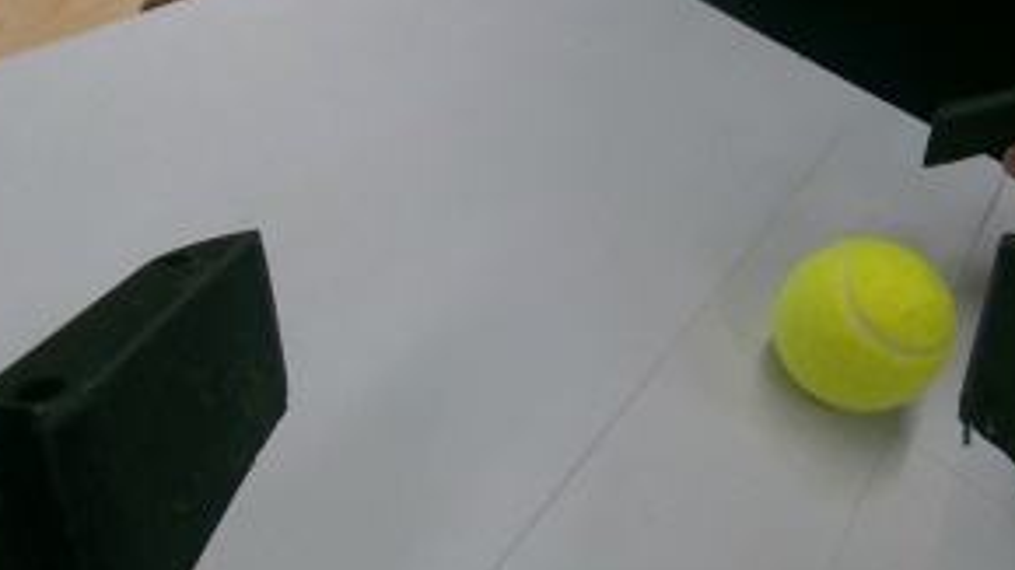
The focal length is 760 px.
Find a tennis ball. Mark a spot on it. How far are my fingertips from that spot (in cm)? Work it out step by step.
Where the fingertips would meet: pixel (610, 299), depth: about 10.8 cm
Tennis ball: pixel (862, 316), depth: about 26.8 cm
Ahead = object depth - fingertip depth = 26.8 - 10.8 = 16.0 cm
Right of the fingertips: about 9.6 cm
Down from the fingertips: about -0.1 cm
Total distance = sqrt(ahead^2 + right^2 + down^2) = sqrt(16.0^2 + 9.6^2 + (-0.1)^2) = 18.7 cm
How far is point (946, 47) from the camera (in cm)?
83.9
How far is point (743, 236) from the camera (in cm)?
36.9
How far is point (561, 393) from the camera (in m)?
0.285
